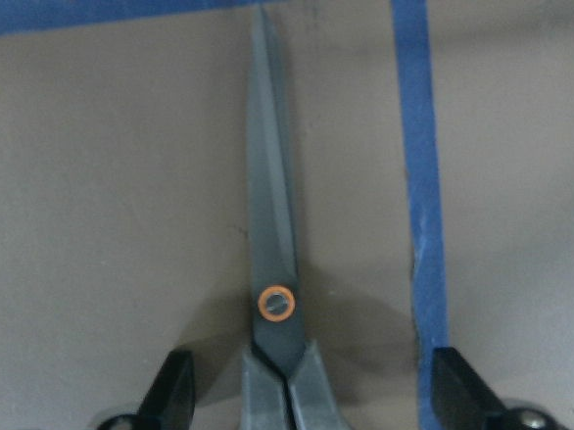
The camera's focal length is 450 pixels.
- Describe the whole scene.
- A pair of scissors with closed blades lies on a plain grey-brown surface, with an orange ring around its pivot. Blue tape runs along the top and down the right side, and dark gripper fingers show at the bottom edge.
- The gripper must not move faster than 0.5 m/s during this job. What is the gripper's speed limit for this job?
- 0.5 m/s
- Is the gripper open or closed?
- The gripper is open.
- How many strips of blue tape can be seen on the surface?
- Two strips of blue tape can be seen.
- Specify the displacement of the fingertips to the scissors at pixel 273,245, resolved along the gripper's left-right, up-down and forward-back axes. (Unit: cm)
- 1.3cm left, 5.8cm up, 2.1cm back
